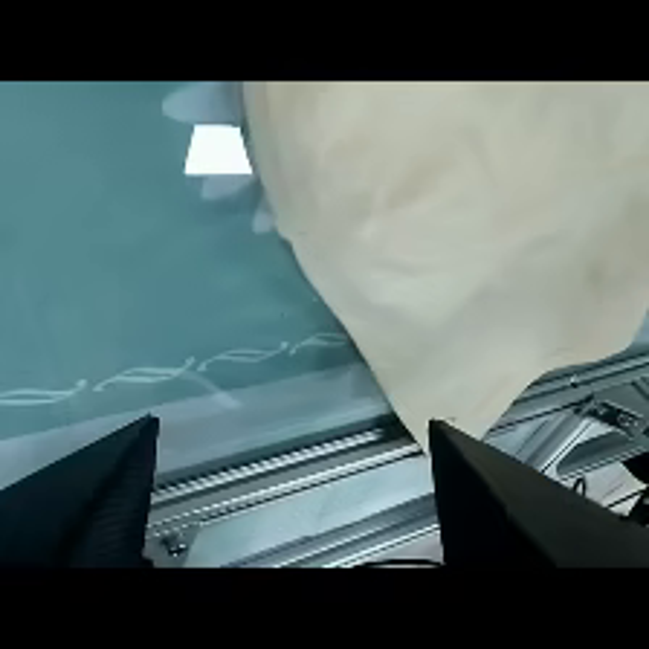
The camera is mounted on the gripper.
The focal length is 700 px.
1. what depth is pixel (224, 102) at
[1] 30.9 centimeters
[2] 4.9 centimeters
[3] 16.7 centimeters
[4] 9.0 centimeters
3
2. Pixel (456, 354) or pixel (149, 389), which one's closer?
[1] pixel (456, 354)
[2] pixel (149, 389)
2
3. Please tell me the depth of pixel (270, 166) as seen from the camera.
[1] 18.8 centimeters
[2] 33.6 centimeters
1
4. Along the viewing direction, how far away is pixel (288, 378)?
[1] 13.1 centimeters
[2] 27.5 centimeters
2
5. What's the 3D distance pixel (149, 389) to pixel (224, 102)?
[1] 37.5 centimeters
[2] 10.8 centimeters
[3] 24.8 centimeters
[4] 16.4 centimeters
2
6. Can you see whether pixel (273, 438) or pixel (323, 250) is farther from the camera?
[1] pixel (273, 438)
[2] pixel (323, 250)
1
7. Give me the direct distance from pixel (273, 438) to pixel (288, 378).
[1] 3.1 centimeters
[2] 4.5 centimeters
2
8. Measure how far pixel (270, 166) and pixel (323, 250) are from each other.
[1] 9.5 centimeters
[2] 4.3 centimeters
2
